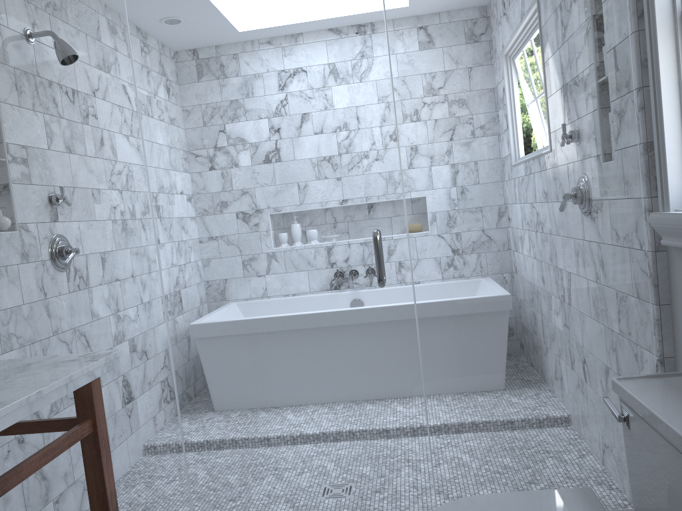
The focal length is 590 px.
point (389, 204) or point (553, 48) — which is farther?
point (389, 204)

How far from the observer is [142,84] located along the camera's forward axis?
6190 millimetres

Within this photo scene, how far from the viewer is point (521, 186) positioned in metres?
5.71

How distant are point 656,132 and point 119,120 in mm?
5198

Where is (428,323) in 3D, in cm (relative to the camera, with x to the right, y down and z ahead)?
(74, 57, 501)

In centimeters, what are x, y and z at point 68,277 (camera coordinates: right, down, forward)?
(-220, 18, 478)

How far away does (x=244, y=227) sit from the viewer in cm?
612

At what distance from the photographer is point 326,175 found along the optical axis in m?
6.21

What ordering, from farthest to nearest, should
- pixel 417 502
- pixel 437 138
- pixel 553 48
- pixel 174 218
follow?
pixel 437 138 → pixel 174 218 → pixel 553 48 → pixel 417 502

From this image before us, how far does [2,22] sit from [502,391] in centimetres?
553

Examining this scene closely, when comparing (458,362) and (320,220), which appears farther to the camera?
(320,220)

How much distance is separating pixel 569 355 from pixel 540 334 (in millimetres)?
553

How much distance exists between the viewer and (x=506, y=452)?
424 cm

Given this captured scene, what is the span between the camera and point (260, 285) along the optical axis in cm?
592

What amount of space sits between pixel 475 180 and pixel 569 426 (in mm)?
2665

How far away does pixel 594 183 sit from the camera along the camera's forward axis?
466 centimetres

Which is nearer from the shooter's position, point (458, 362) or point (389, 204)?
point (458, 362)

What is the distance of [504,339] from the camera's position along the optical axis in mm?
5061

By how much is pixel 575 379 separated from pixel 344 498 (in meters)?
2.05

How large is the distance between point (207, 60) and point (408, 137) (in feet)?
8.15

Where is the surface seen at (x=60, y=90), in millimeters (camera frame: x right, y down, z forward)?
(-2589, -1530, 5461)

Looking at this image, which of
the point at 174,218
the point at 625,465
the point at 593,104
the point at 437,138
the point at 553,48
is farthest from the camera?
the point at 437,138

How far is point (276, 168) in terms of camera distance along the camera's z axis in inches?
247
